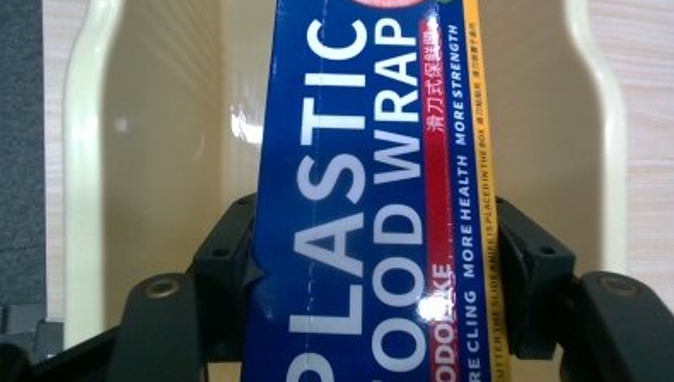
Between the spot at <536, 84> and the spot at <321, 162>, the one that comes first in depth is the spot at <321, 162>.
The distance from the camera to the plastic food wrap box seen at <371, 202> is 8.4 cm.
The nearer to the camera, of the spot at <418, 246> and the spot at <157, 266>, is the spot at <418, 246>.
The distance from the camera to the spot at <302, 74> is 9.3 cm.
